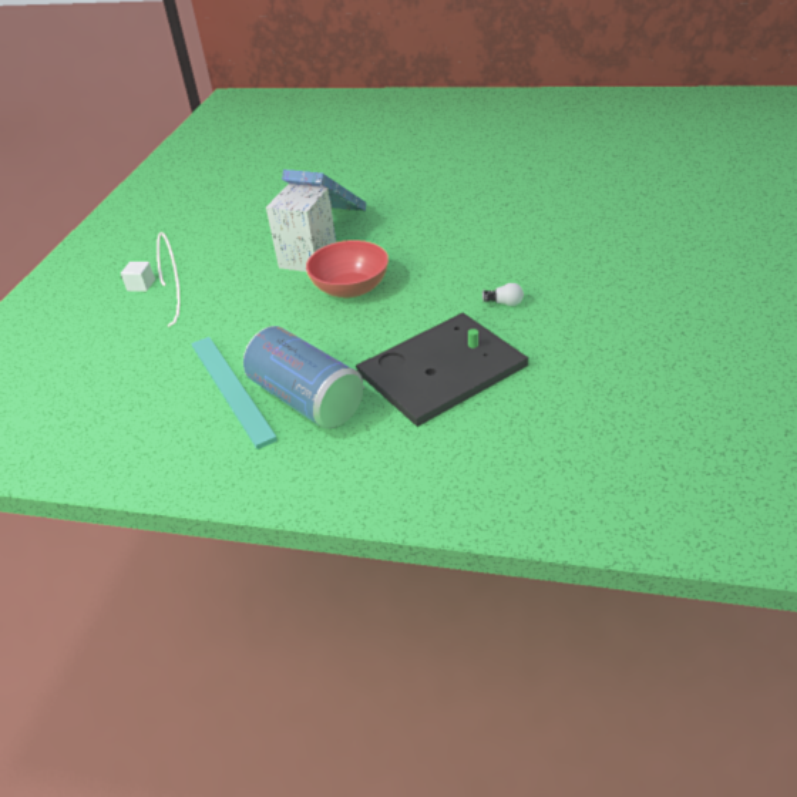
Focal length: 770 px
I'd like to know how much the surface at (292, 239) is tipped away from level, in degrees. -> 90°
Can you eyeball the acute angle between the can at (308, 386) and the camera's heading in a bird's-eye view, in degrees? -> 42°
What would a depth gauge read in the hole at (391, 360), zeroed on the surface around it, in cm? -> 0.4 centimetres
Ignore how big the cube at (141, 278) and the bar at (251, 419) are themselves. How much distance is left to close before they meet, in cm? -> 15.5 centimetres
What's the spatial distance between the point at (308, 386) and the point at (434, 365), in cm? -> 15.1 centimetres
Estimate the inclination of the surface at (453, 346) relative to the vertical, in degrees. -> 90°
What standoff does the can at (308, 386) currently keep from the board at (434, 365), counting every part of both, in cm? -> 2.6 centimetres
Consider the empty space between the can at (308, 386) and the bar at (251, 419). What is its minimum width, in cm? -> 1.3 centimetres
